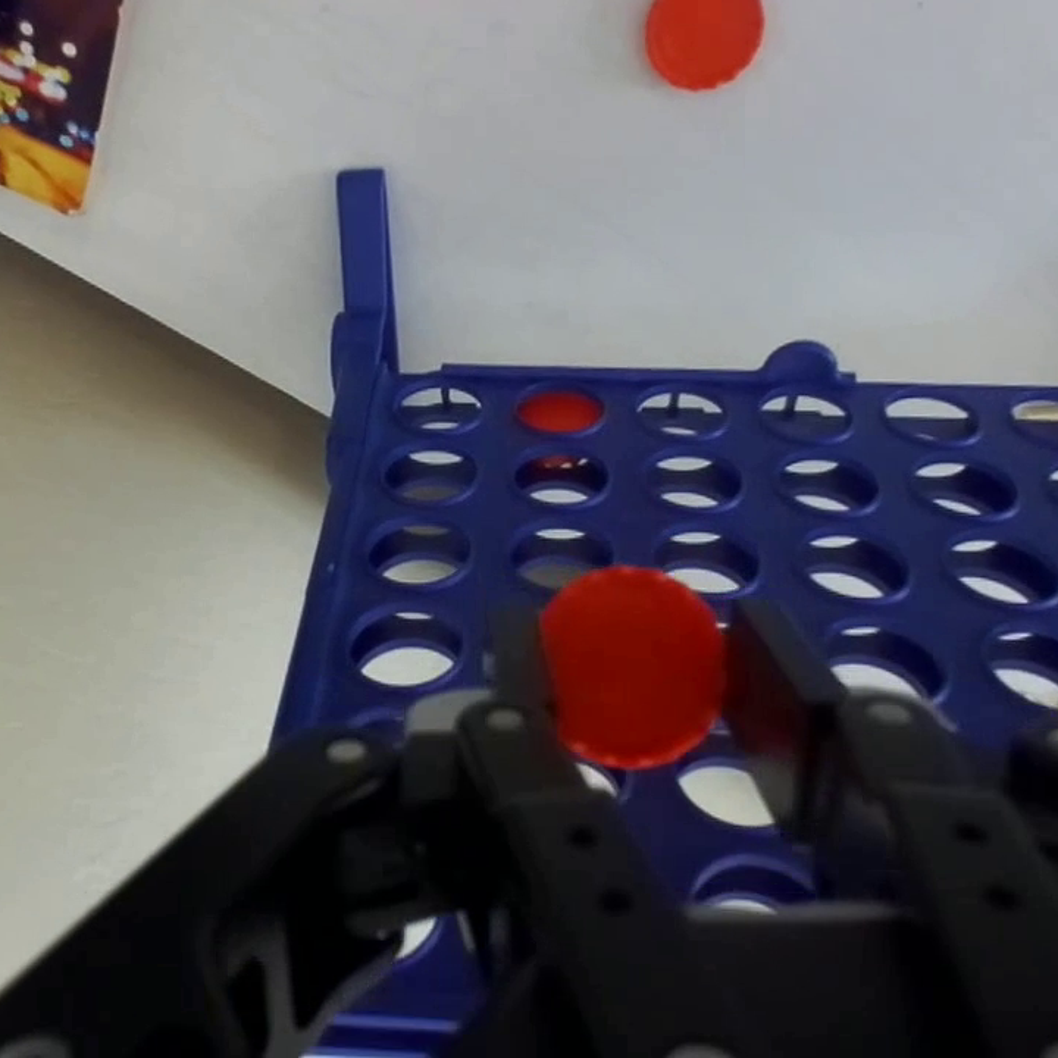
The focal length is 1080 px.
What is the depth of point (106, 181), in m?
0.334
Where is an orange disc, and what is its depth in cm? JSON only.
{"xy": [632, 637], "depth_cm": 16.4}
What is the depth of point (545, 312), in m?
0.355
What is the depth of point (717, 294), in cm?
34.8
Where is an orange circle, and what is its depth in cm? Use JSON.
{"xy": [704, 53], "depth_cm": 29.9}
